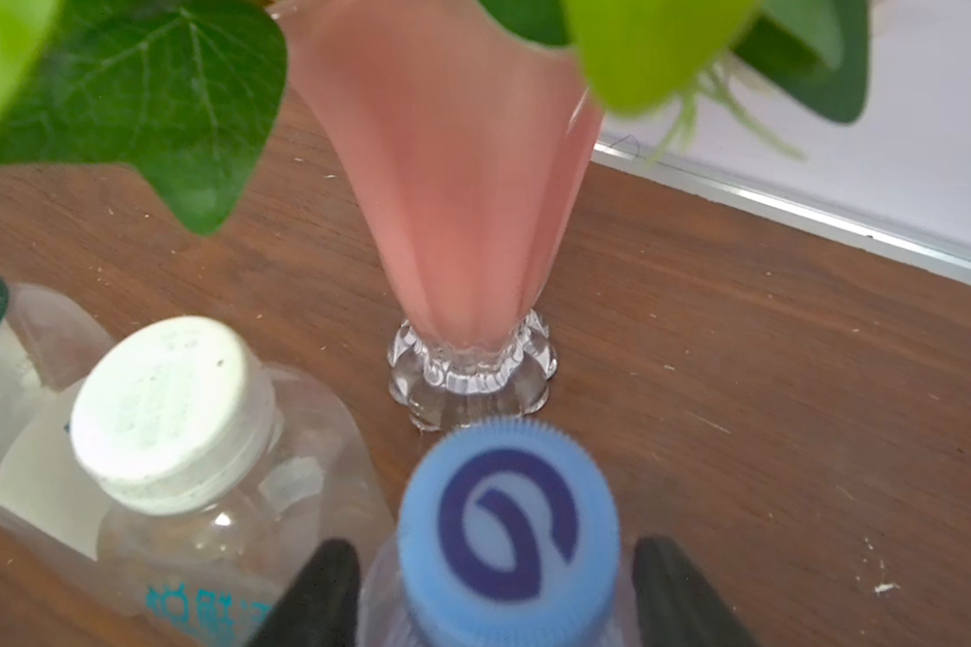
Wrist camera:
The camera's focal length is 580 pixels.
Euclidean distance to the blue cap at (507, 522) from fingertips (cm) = 1.4
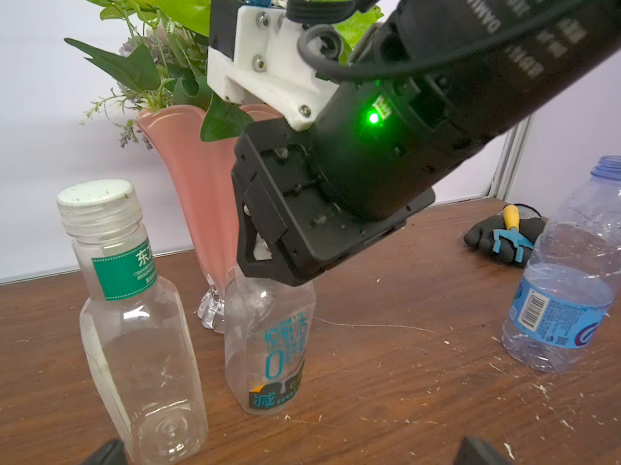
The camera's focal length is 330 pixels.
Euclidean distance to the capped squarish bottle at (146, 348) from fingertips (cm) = 14.6
